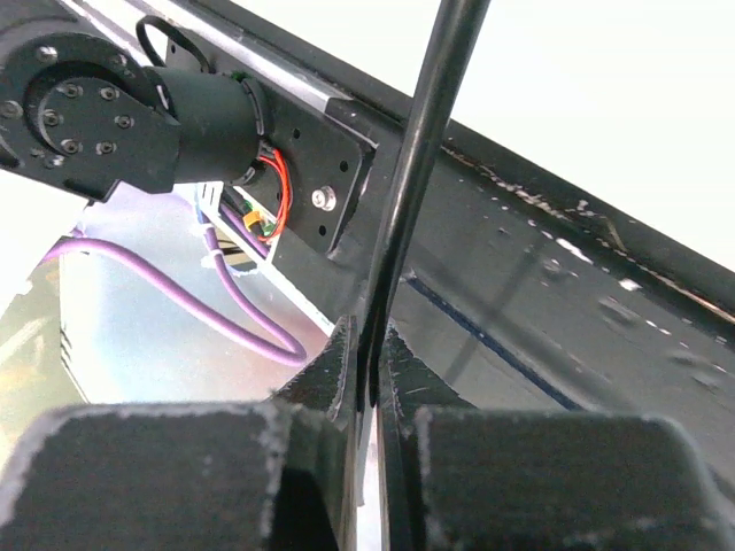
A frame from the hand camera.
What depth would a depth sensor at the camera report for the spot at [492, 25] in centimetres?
I'd estimate 18.6 centimeters.
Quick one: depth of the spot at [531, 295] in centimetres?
I'd estimate 19.5 centimeters.
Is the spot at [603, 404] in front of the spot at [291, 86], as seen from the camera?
Yep
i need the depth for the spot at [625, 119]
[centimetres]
The depth is 16.2 centimeters.
